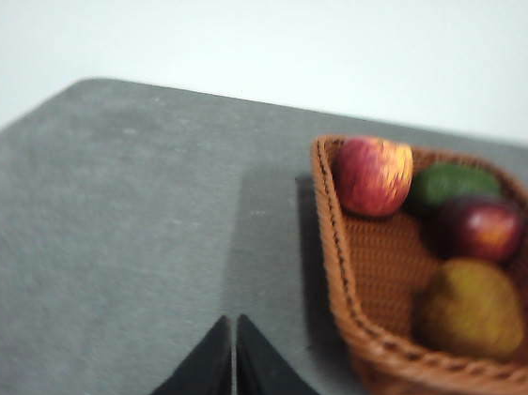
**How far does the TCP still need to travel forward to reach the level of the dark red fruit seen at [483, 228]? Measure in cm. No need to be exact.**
20 cm more.

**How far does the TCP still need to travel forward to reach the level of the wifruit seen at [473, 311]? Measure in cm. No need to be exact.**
11 cm more.

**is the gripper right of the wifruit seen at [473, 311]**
No.

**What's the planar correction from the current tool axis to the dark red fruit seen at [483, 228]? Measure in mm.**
You'd move 188 mm right and 45 mm down.

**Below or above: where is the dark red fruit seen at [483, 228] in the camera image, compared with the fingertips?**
In the camera image, the dark red fruit seen at [483, 228] is above the fingertips.

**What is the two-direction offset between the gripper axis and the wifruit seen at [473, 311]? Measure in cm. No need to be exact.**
You'd move 14 cm right and 6 cm down.

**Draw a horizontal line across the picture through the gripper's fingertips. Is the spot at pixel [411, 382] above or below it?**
In the picture, the spot at pixel [411, 382] is below the gripper's fingertips.

